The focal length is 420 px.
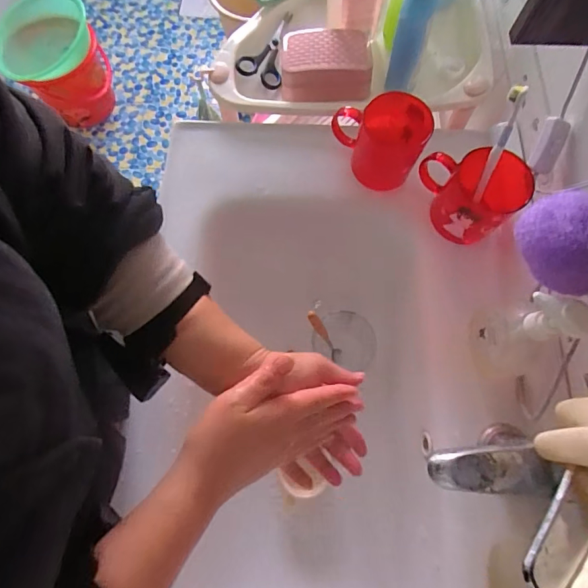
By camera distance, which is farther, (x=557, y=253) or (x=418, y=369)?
(x=418, y=369)

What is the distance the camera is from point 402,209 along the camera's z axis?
55.8 centimetres

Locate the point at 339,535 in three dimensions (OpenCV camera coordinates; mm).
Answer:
(59, 310, 610)

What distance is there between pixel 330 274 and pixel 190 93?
4.362 ft

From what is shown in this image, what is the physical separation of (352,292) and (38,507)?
48.3 cm

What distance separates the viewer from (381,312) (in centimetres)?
63.4

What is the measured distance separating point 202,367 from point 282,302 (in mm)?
275

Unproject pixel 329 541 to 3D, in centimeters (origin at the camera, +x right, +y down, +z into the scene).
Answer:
(4.6, 31.6, 60.7)

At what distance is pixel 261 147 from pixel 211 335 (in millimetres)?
308

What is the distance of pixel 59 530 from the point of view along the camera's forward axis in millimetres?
223

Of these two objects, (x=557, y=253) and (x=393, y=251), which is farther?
(x=393, y=251)

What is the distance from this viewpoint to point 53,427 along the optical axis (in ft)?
0.687

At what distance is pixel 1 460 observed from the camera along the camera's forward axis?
0.589 ft

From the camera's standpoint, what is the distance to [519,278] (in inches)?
21.70

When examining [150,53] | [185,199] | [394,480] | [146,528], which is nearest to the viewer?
[146,528]

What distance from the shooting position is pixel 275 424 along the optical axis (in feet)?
1.209

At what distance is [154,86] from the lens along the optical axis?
1614mm

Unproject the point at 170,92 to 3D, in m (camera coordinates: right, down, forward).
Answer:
(-0.503, -0.829, 1.600)

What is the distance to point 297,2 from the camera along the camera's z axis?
0.647 meters

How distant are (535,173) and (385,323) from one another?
284 mm

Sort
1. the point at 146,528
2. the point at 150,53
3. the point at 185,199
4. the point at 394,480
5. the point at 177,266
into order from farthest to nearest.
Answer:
1. the point at 150,53
2. the point at 394,480
3. the point at 185,199
4. the point at 177,266
5. the point at 146,528

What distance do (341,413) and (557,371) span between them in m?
0.213
